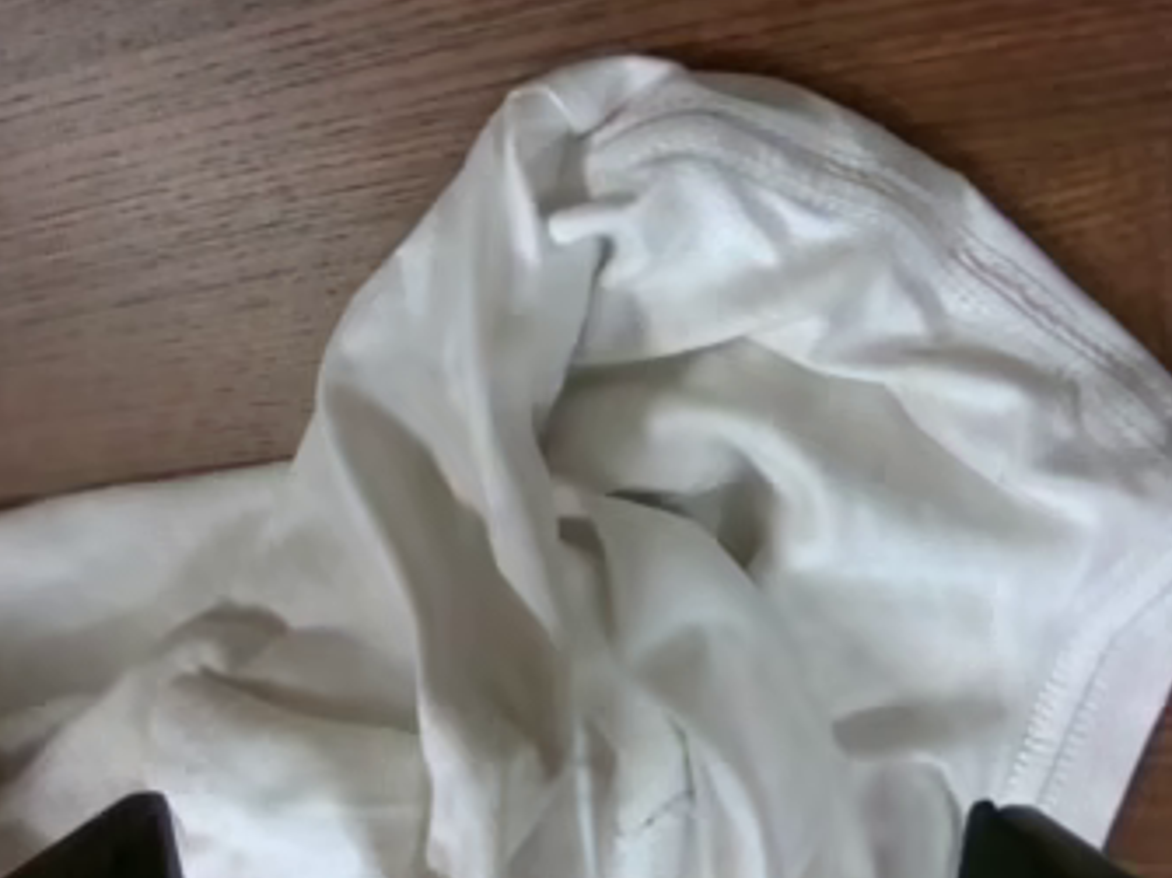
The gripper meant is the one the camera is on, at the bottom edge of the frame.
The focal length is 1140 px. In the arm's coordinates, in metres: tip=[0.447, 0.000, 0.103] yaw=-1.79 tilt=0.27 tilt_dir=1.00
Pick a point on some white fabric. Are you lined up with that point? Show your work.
White fabric: at (757, 533)
Going straight down, the gripper lands at: (752, 460)
Offset right in the picture ~ 0.001 m
Offset up in the picture ~ -0.014 m
Picture right, in the arm's axes = (cos(yaw), sin(yaw)) = (cos(-1.79), sin(-1.79)) = (-0.217, -0.976)
Picture up, in the arm's axes = (-sin(yaw), cos(yaw)) = (0.976, -0.217)
Move = offset right * picture right + offset up * picture up = 0.001 * (-0.217, -0.976) + (-0.014) * (0.976, -0.217) = (-0.014, 0.002) m
Target = tip + move = (0.447, 0.000) + (-0.014, 0.002) = (0.433, 0.002) m
Length of the move = sqrt((-0.014)**2 + 0.002**2) = 0.014 m
Lined up (within 0.02 m)? 0.014 < 0.02, so yes
